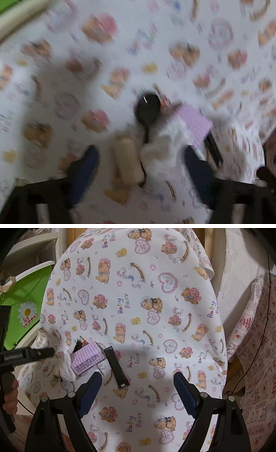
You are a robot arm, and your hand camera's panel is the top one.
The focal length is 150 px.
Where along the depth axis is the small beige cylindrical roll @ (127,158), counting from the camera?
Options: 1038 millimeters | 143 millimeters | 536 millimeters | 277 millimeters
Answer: 143 millimeters
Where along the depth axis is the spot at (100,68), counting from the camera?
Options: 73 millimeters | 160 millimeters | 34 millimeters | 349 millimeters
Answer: 160 millimeters
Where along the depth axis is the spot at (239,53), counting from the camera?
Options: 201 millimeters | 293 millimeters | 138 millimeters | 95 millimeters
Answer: 138 millimeters
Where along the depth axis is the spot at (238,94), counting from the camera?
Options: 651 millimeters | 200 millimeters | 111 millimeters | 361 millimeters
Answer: 200 millimeters
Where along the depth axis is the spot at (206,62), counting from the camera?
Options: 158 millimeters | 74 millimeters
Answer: 158 millimeters
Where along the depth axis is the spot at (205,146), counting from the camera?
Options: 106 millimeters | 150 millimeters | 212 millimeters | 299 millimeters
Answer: 212 millimeters
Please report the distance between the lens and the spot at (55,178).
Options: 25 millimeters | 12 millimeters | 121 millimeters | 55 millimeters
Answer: 121 millimeters
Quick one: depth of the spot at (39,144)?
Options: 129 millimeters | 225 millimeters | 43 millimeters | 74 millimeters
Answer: 129 millimeters
